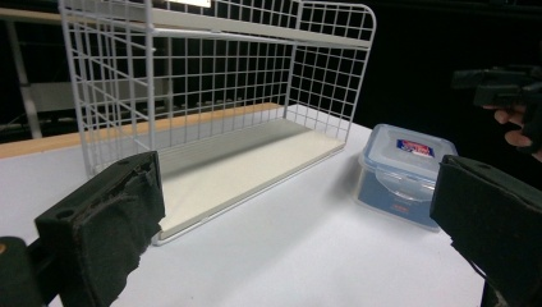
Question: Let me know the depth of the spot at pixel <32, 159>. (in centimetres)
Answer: 36.3 cm.

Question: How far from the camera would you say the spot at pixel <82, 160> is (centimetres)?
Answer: 37.9 cm.

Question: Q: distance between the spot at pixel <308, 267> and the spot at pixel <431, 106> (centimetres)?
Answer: 71.4 cm.

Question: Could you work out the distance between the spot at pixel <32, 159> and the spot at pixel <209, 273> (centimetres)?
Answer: 30.4 cm.

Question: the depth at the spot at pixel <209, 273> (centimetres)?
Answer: 24.0 cm.

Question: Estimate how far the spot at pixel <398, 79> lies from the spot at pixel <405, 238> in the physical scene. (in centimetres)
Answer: 63.9 cm.

